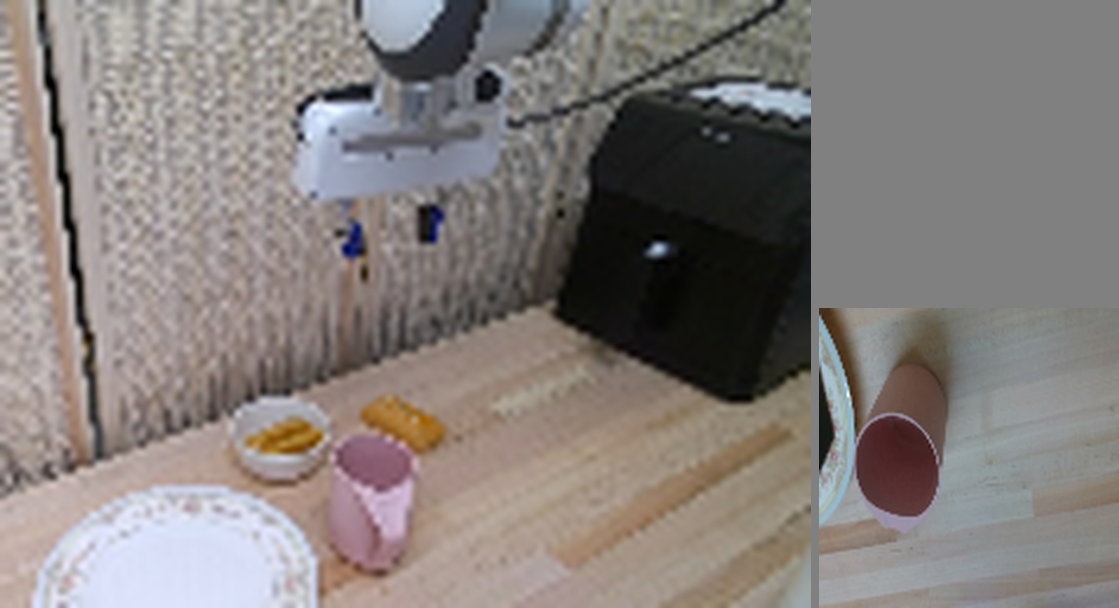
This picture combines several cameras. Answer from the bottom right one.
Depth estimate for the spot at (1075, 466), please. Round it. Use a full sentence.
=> The z-distance from the camera to the spot at (1075, 466) is 33 centimetres.
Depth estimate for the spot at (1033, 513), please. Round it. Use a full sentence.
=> The z-distance from the camera to the spot at (1033, 513) is 35 centimetres.
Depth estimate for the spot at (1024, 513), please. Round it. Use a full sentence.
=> The z-distance from the camera to the spot at (1024, 513) is 35 centimetres.
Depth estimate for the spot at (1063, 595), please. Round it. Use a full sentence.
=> The z-distance from the camera to the spot at (1063, 595) is 39 centimetres.
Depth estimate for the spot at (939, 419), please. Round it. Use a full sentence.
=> The z-distance from the camera to the spot at (939, 419) is 26 centimetres.
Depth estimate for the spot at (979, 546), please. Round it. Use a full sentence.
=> The z-distance from the camera to the spot at (979, 546) is 37 centimetres.
